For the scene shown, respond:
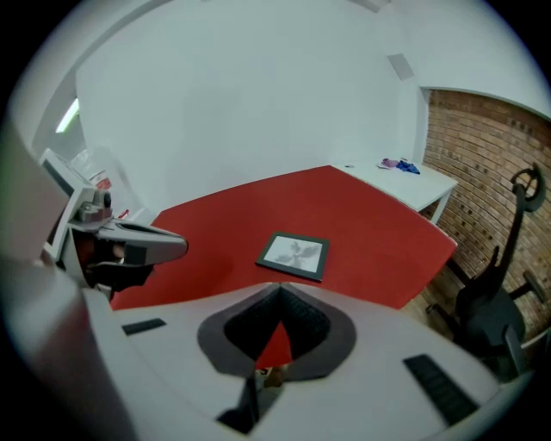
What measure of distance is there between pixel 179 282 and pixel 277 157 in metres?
0.746

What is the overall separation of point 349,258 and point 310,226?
0.147 metres

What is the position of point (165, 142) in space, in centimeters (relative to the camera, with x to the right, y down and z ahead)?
(-62.2, -42.6, 52.4)

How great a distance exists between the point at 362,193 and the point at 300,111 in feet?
1.846

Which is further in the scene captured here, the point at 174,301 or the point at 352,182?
the point at 352,182

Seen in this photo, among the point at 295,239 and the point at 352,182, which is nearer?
the point at 295,239

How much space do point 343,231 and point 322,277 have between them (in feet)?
0.521

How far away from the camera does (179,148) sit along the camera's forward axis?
566mm

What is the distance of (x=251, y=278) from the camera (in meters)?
0.275

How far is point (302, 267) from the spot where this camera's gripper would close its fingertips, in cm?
18.0

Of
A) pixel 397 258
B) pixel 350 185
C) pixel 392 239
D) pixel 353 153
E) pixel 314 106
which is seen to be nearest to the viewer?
pixel 397 258

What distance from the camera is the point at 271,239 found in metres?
0.347

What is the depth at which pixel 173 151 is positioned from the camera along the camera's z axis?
562mm

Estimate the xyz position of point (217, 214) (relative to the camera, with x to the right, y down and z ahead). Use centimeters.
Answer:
(-26.0, -1.9, 52.7)

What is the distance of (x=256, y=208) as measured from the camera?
1.678ft

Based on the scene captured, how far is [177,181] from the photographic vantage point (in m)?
0.654

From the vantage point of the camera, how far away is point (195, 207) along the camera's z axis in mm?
641

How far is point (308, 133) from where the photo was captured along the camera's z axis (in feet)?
2.243

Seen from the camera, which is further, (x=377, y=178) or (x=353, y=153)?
(x=353, y=153)

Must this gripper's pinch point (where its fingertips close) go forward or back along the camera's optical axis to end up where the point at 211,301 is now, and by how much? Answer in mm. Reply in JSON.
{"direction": "back", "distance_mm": 48}

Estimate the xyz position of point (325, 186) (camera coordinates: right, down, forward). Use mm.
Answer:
(221, -152, 572)

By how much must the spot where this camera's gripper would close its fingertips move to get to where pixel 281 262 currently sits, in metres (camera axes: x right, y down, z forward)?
(0.014, 0.045, 0.181)

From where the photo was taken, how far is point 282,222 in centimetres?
41.4

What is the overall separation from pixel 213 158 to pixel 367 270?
0.823 meters

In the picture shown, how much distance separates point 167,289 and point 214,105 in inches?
31.96

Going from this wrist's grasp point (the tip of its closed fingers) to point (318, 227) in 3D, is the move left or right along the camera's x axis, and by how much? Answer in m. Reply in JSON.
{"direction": "right", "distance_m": 0.124}

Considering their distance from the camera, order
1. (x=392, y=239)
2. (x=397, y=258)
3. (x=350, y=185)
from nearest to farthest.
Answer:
(x=397, y=258) → (x=392, y=239) → (x=350, y=185)
